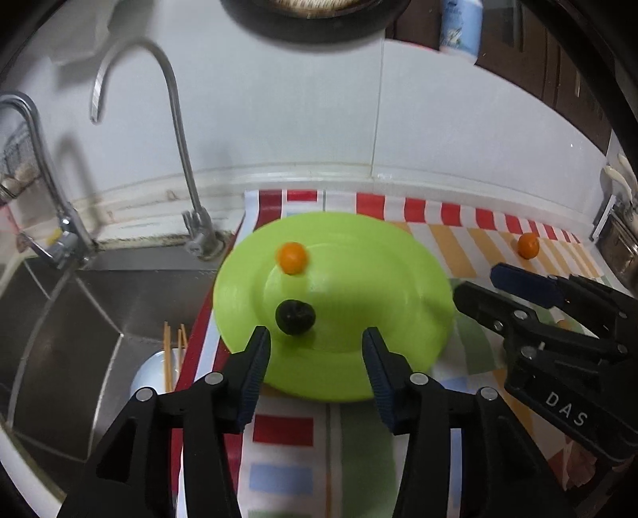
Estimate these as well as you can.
Q: Which sits closer to the camera, point (x=153, y=361) or point (x=201, y=124), in this frame?
A: Point (x=201, y=124).
Q: Measure the straight-line distance from point (x=462, y=105) to point (x=153, y=361). Use m. A rough figure will do.
A: 0.60 m.
Q: Depth to point (x=184, y=217), please. Use m. A rough figure will do.
A: 0.23 m.
Q: the depth at point (x=462, y=105)? Use m. A rough figure will do.
A: 0.24 m.
Q: How far into the scene is point (x=121, y=187), counting from the camera? Use m. A rough figure will do.
A: 0.31 m.
Q: Determine the distance from point (x=184, y=217) to point (x=121, y=187). Use m. A rough figure will do.
A: 0.24 m.
Q: what's the real distance point (x=297, y=339) to point (x=201, y=124)
Use m. A rough figure will do.
A: 0.30 m.
Q: Depth to point (x=297, y=339), please. Use m. A rough figure will do.
A: 0.19 m.
